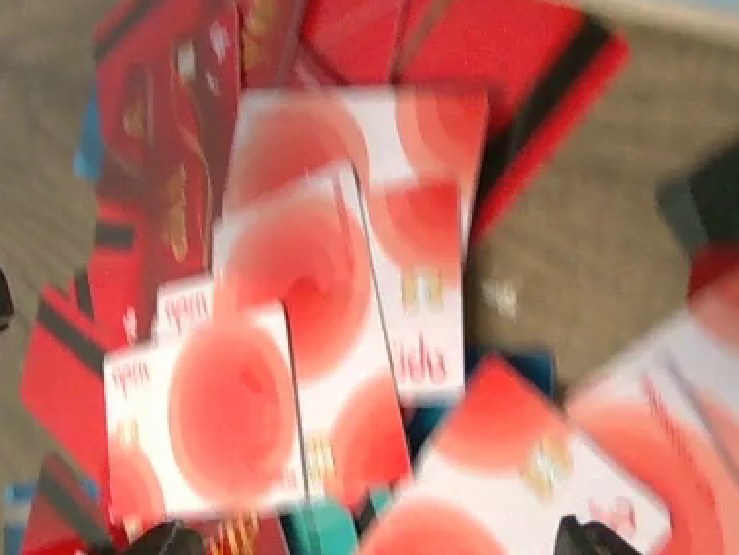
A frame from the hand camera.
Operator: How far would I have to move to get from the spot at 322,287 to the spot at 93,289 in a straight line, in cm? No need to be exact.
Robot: 13
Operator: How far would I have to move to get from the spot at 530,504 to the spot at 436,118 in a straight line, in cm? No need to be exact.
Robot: 10
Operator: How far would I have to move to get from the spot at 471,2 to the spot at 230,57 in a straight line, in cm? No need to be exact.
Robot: 9
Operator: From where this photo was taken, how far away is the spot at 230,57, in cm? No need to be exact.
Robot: 25
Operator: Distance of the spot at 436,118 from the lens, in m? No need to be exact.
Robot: 0.19
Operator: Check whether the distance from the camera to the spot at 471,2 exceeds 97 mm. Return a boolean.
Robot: True
